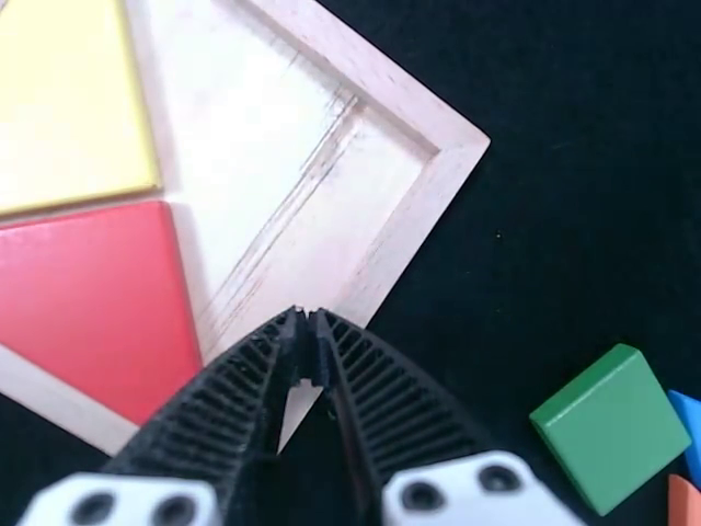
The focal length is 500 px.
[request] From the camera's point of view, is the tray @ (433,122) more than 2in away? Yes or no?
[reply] Yes.
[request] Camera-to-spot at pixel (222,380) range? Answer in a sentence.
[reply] I'd estimate 3.9in.
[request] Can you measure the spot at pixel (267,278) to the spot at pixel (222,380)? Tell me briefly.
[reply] Just about 1.6in.
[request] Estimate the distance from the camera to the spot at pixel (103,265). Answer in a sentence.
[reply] I'd estimate 4.8in.
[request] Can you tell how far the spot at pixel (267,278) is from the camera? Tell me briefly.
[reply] Maybe 5.4in.
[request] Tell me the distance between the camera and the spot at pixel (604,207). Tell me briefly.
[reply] 5.7in, roughly.
